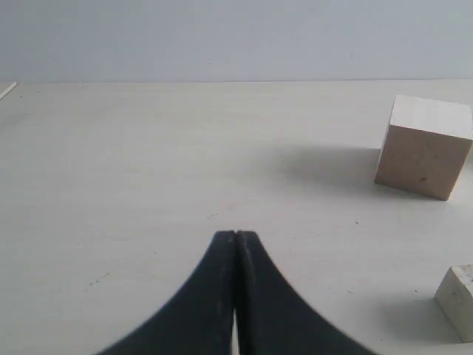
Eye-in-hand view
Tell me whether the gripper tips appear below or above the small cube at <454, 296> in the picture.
above
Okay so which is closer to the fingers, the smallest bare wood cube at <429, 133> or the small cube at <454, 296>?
small cube
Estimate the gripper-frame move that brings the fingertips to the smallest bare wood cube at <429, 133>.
right: 19.4 cm; down: 3.2 cm; forward: 25.6 cm
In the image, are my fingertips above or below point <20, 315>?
above
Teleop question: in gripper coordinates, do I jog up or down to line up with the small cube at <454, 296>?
down
